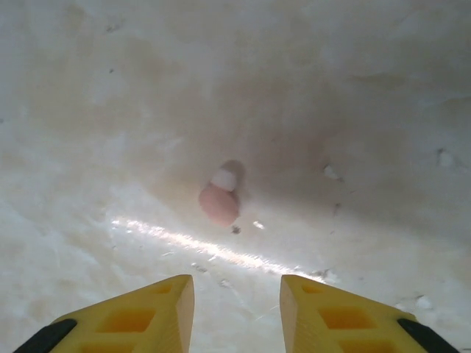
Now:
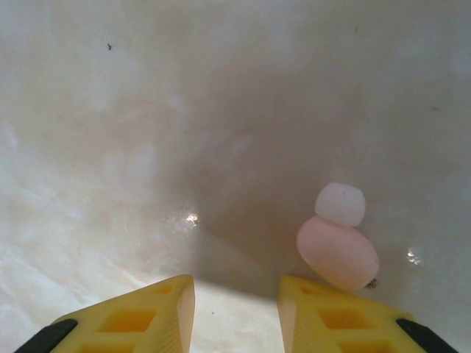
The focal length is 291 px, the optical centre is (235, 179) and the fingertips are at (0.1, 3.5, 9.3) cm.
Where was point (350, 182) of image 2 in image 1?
[229, 168]
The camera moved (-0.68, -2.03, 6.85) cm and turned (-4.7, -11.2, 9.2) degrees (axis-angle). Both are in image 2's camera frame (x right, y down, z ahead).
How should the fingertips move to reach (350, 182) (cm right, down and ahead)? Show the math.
Match in image 1: (229, 168)
Lens distortion: small
With the camera's turn undone = (229, 168) rotated by (4.7, 11.2, -9.2) degrees = (283, 140)
Shift in x = 283 - 350 = -67 px
Pixels from centre = 283 - 235 = 48 px
Depth = (focal length * move right - pixels from centre * move ahead) / shift = (291 * (-0.68) - 48 * 6.85) / (-67) = (-197.88 - 328.8) / (-67) = -526.68 / (-67) = 7.9 cm
Right of the camera = (x - centre x) * depth / focal length = (350 - 235) * 7.9 / 291 = 3.1 cm
Down from the camera = (y - centre y) * depth / focal length = (182 - 179) * 7.9 / 291 = 0.1 cm
From the fingertips = (right, down, depth) - fingertips = (3.1, 0.1, 7.9) - (0.1, 3.5, 9.3) = (3.0, -3.4, -1.4) cm
Would the fingertips close on that exact spot? no
